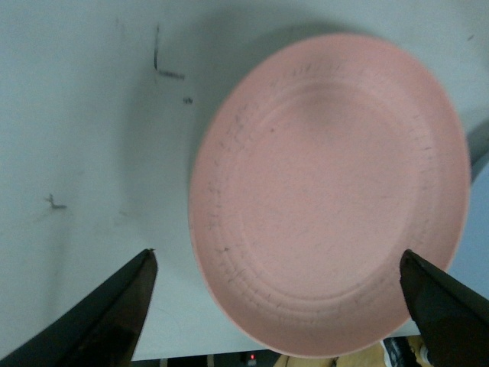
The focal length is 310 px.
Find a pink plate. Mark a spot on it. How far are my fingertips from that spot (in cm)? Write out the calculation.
Where the fingertips would meet: at (271, 252), depth ≈ 10.2 cm
Pink plate: at (331, 167), depth ≈ 22.9 cm
Forward = object depth - fingertip depth = 22.9 - 10.2 = 12.7 cm
Right of the fingertips ≈ 5.7 cm
Down from the fingertips ≈ -3.6 cm
Distance = √(forward² + right² + down²) = √(12.7² + 5.7² + (-3.6)²) = 14.4 cm
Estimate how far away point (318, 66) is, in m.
0.20
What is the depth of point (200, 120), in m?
0.21
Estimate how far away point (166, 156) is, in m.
0.20
